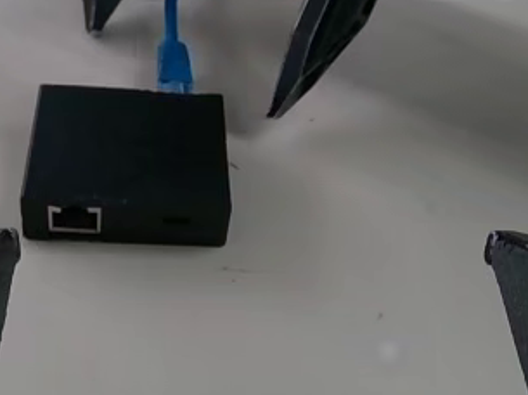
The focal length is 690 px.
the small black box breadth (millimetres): 53
